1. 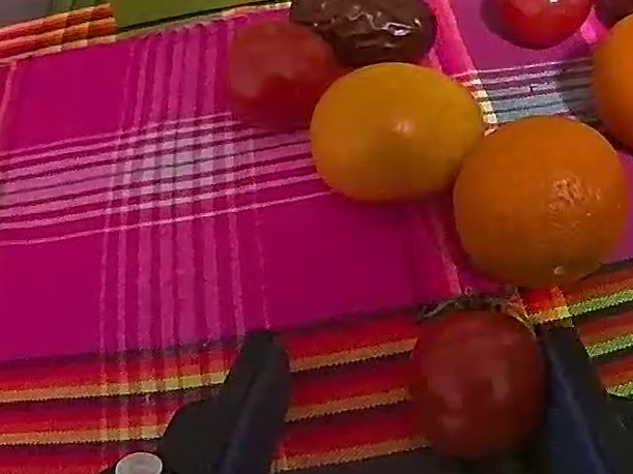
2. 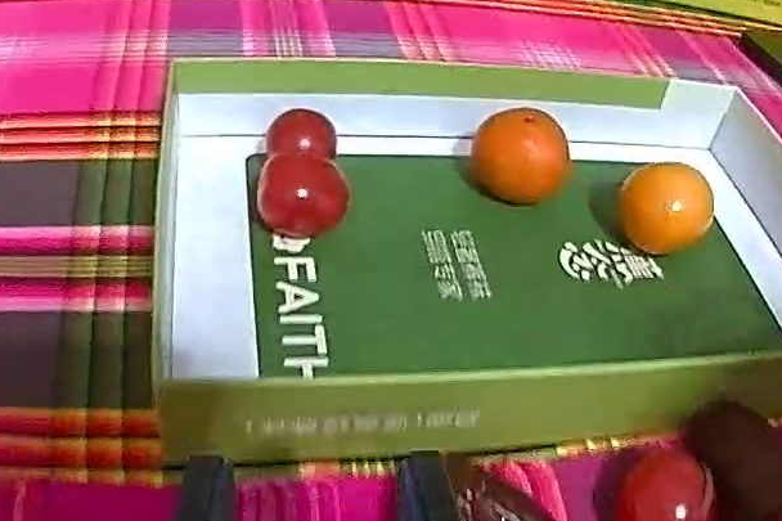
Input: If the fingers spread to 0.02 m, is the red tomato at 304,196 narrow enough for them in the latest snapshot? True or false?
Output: false
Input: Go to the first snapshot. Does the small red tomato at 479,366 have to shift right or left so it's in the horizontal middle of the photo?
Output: left
